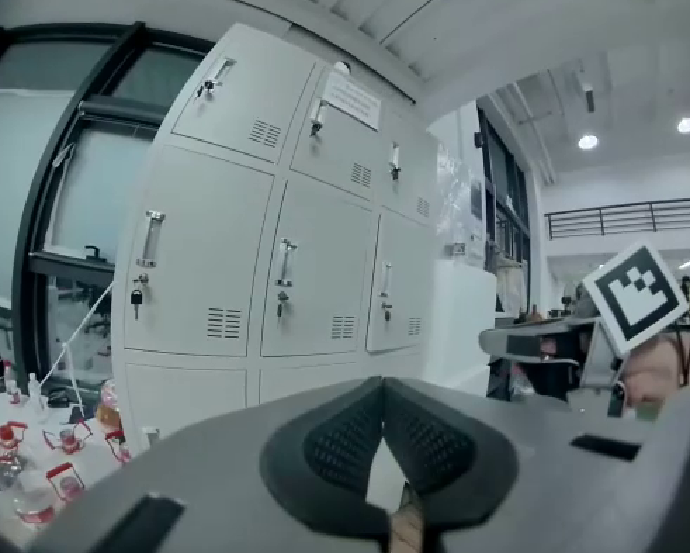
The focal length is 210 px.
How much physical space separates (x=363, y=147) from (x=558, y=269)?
5673 mm

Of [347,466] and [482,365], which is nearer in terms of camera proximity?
[347,466]

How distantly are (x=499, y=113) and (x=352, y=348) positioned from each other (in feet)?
16.045

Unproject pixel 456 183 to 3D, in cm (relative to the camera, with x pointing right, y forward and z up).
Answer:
(94.4, 158.9, 81.7)

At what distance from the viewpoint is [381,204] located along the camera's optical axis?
2.138ft

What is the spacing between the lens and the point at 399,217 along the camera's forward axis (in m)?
0.687

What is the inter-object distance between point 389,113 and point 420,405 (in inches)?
36.97

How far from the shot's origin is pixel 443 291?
72.7 cm

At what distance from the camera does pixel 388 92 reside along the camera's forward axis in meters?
1.299

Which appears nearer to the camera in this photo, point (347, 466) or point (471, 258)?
point (347, 466)

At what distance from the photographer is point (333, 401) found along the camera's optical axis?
8.3cm

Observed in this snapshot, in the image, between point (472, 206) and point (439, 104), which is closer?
point (439, 104)

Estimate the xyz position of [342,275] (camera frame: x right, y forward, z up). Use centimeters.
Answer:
(-0.8, 57.5, 0.4)

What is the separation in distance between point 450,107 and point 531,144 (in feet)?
14.663

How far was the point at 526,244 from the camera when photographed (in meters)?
3.299

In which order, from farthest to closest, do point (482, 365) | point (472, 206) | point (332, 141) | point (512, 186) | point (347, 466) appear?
1. point (512, 186)
2. point (472, 206)
3. point (482, 365)
4. point (332, 141)
5. point (347, 466)

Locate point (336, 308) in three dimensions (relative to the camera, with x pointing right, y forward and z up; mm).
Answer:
(-23, 564, -86)

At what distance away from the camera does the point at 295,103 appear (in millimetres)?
527

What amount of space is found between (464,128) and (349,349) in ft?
8.343

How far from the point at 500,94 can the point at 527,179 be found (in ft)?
6.649

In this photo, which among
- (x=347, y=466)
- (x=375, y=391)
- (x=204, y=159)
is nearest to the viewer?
(x=347, y=466)

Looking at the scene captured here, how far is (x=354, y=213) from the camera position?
60.5 cm

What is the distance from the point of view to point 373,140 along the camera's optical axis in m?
0.649
